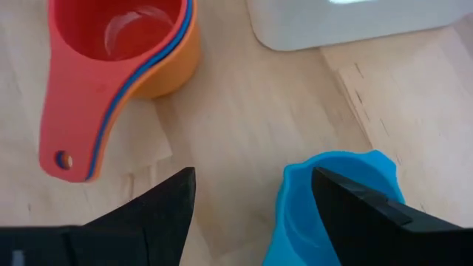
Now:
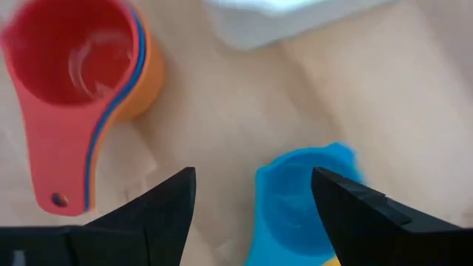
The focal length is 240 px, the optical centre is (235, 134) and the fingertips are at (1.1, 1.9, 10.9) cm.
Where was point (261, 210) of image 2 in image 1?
[284, 212]
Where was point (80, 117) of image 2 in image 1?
[108, 72]
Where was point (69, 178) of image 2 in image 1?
[80, 137]
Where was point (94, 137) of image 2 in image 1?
[117, 96]
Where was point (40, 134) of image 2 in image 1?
[61, 82]
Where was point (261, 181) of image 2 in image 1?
[288, 180]
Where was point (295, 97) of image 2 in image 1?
[328, 105]
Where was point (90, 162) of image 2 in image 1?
[107, 122]
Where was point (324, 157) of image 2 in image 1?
[361, 165]
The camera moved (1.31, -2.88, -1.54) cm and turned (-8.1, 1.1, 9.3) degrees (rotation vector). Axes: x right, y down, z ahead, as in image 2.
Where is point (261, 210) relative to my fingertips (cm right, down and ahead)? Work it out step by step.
In image 1: (284, 212)
Lens distortion: small
Without the rotation = (284, 212) rotated by (8.1, -1.1, -9.3) degrees = (287, 168)
Shift in y = 168 - 210 = -42 px
Pixels from centre = 168 - 134 = 34 px
Depth = (focal length * move down - pixels from centre * move ahead) / shift = (240 * (-2.88) - 34 * (-1.54)) / (-42) = (-691.2 - (-52.36)) / (-42) = -638.84 / (-42) = 15.2 cm
Right of the camera = (x - centre x) * depth / focal length = (261 - 235) * 15.2 / 240 = 1.6 cm
Down from the camera = (y - centre y) * depth / focal length = (210 - 134) * 15.2 / 240 = 4.8 cm
Offset = (right, down, depth) - fingertips = (1.6, 4.8, 15.2) - (1.1, 1.9, 10.9) = (0.5, 2.9, 4.3) cm
Between the fingers? no
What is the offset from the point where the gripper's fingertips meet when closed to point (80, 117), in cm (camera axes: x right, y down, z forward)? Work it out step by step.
In image 1: (108, 72)
Lens distortion: small
Without the rotation = (108, 72) rotated by (8.1, -1.1, -9.3) degrees = (85, 57)
Shift in y = 57 - 117 = -60 px
Pixels from centre = 57 - 134 = -77 px
Depth = (focal length * move down - pixels from centre * move ahead) / shift = (240 * (-2.88) - (-77) * (-1.54)) / (-60) = (-691.2 - 118.58) / (-60) = -809.78 / (-60) = 13.5 cm
Right of the camera = (x - centre x) * depth / focal length = (80 - 235) * 13.5 / 240 = -8.7 cm
Down from the camera = (y - centre y) * depth / focal length = (117 - 134) * 13.5 / 240 = -1.0 cm
Offset = (right, down, depth) - fingertips = (-8.7, -1.0, 13.5) - (1.1, 1.9, 10.9) = (-9.8, -2.9, 2.6) cm
Between the fingers? no
